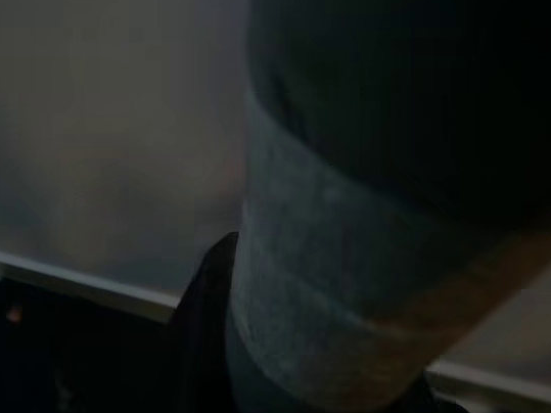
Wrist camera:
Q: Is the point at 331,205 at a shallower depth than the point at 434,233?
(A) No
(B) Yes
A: A
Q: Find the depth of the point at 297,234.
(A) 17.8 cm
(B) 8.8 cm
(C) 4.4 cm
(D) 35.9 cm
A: B
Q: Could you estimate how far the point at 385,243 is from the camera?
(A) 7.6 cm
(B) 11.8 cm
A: A
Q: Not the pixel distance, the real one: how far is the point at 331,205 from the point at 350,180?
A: 1.9 cm.
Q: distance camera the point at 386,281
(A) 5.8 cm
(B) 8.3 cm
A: B
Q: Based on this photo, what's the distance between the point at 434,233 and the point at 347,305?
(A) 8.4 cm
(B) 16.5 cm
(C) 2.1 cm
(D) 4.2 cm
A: D
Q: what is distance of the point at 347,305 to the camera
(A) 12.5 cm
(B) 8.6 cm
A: B
